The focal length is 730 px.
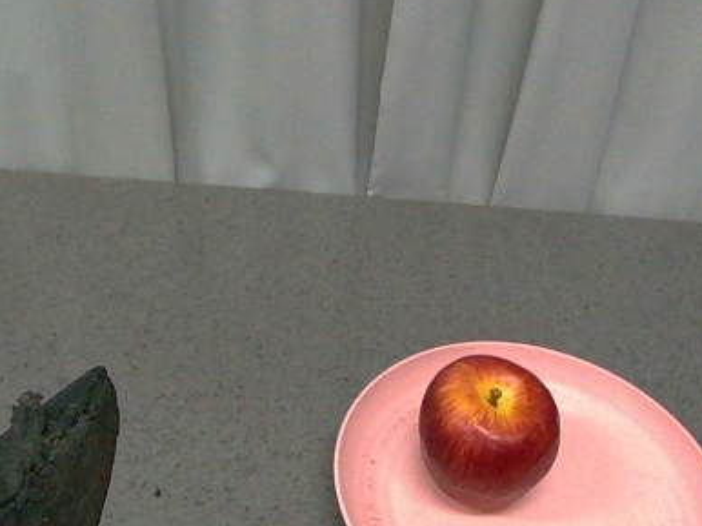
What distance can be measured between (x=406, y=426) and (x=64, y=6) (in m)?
0.491

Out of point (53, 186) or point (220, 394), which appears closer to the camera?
point (220, 394)

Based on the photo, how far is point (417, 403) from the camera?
1.562ft

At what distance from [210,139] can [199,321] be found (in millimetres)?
242

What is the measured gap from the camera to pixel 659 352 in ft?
1.858

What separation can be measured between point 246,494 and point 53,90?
0.472 meters

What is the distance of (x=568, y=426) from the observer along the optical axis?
0.478 metres

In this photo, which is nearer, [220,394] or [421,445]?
[421,445]

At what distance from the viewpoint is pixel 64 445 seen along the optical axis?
0.081 m

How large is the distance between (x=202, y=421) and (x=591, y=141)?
453mm

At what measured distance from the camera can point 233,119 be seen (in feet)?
2.353

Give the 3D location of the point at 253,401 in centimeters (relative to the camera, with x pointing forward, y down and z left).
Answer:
(49.3, 9.4, 6.6)

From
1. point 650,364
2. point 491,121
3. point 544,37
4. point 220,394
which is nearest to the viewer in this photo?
point 220,394

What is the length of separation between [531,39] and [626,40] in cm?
8.2

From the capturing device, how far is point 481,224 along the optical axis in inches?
27.91

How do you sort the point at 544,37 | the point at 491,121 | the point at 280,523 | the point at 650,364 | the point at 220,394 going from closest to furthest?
the point at 280,523 → the point at 220,394 → the point at 650,364 → the point at 544,37 → the point at 491,121

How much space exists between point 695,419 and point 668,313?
0.403ft

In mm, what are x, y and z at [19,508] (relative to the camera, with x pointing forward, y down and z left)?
(73, 25, 34)

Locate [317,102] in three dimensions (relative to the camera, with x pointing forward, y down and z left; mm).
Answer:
(694, -153, 32)

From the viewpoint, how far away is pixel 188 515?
1.356 ft

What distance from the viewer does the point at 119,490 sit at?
425 millimetres

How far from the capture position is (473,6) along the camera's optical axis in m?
0.641
